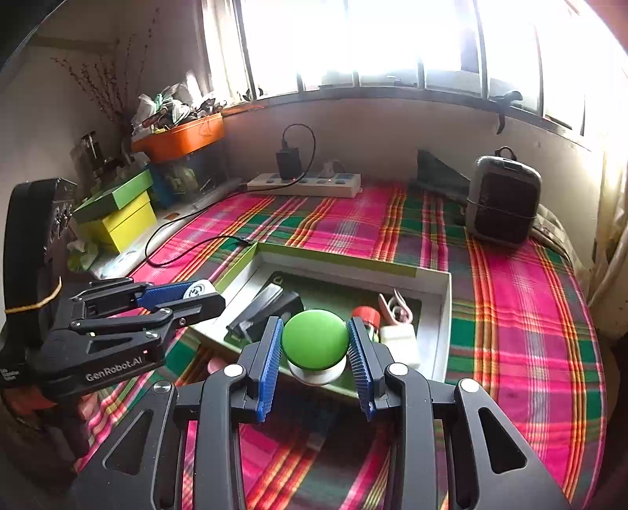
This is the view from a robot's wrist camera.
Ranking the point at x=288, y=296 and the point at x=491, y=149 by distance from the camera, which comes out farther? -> The point at x=491, y=149.
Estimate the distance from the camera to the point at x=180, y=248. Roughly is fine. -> The camera is 403 mm from the point at x=180, y=248.
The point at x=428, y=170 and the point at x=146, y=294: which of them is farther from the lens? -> It would be the point at x=428, y=170.
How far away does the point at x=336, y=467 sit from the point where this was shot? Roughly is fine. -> That's 135 mm.
